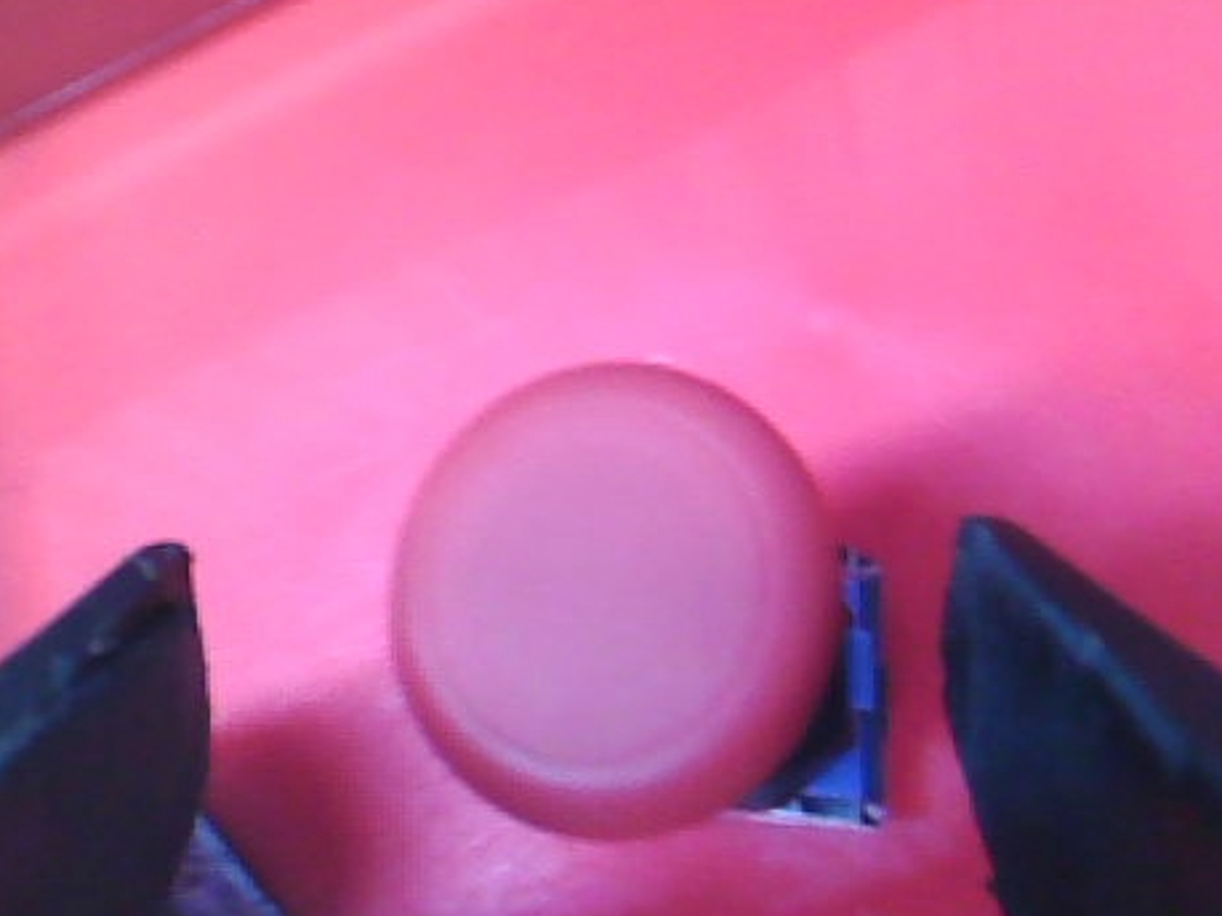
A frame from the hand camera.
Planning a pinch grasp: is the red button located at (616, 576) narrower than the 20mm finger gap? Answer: no
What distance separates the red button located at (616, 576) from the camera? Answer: around 4.2in
